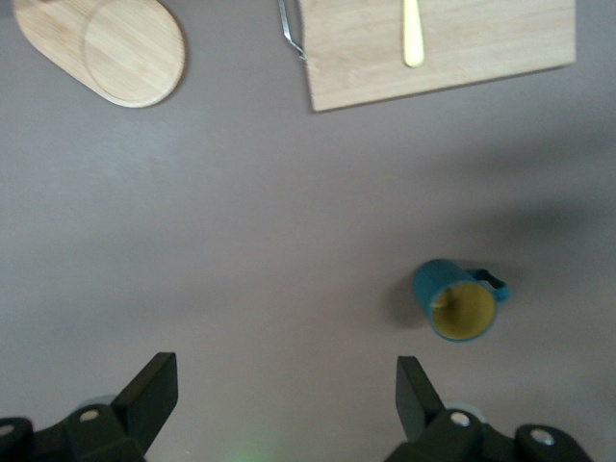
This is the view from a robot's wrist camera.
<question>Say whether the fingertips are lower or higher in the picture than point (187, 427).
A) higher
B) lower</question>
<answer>A)</answer>
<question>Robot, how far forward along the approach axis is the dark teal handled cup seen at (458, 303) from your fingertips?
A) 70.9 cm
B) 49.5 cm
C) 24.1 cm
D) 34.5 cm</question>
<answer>D)</answer>
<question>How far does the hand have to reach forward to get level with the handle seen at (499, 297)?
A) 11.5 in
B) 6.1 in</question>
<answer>A)</answer>
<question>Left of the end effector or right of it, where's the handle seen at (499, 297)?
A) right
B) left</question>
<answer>A)</answer>
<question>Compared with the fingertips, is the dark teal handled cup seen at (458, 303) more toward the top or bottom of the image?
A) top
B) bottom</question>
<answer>A)</answer>
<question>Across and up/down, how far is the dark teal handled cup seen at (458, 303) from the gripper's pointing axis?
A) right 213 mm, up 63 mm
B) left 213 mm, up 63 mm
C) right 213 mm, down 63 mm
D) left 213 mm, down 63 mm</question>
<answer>C)</answer>
